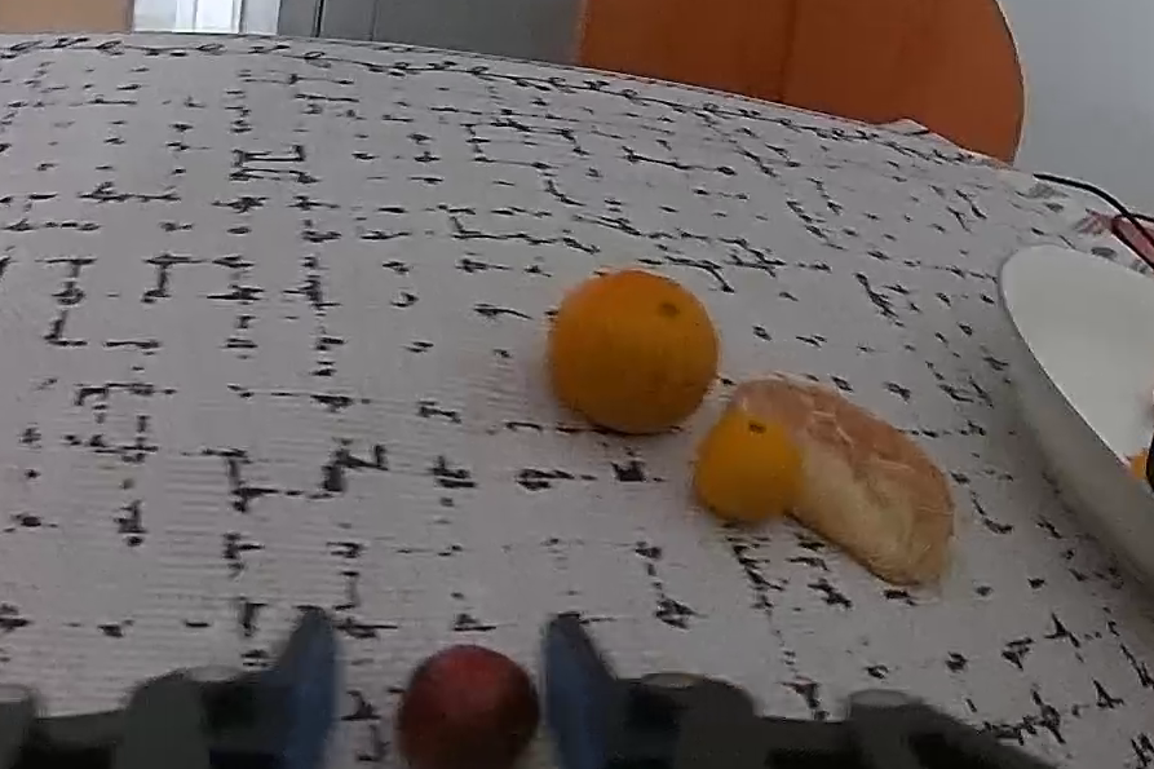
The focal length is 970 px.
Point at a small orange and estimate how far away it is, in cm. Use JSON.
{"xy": [746, 476], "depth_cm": 21.1}
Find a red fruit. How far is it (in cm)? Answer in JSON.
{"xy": [472, 710], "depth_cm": 14.3}
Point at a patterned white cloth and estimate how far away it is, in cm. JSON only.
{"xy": [70, 359], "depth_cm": 21.6}
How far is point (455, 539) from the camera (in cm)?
19.9
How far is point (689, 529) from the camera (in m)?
0.215
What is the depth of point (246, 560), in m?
0.183
